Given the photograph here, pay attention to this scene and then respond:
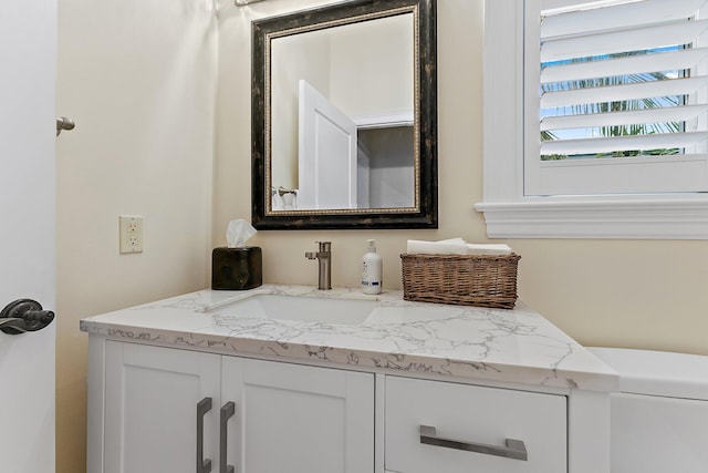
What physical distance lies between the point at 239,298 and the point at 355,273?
398 millimetres

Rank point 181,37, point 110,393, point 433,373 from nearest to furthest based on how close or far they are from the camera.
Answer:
point 433,373, point 110,393, point 181,37

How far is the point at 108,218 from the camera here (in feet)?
3.35

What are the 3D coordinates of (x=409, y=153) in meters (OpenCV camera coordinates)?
(0.19, -0.28, 1.22)

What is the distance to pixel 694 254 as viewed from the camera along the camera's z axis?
1.02 m

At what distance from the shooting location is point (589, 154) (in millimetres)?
1114

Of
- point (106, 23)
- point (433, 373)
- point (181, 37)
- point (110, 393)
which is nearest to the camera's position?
point (433, 373)

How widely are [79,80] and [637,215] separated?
5.05 feet

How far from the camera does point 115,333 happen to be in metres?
0.81

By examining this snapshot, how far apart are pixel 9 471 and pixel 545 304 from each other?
1.29m

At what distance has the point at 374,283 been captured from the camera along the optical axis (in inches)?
45.7

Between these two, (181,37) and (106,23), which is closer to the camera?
(106,23)

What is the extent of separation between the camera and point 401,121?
1.23 m

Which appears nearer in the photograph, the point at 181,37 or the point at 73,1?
the point at 73,1

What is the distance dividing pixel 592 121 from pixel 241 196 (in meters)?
1.21

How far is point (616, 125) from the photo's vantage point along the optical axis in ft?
3.56

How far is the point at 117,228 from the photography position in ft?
3.44

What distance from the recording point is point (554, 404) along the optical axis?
0.58 m

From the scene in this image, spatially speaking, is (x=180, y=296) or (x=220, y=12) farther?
(x=220, y=12)

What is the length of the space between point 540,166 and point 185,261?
1228 millimetres

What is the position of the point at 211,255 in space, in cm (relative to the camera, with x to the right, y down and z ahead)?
(-52, 7, 136)

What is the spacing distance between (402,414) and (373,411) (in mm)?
51

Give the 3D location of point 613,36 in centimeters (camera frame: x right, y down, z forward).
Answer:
(75, -58, 107)
